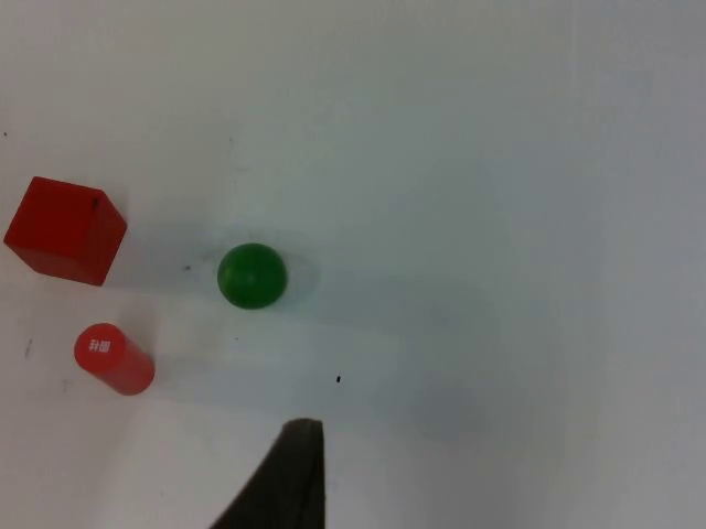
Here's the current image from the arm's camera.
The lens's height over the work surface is 41.9 cm.
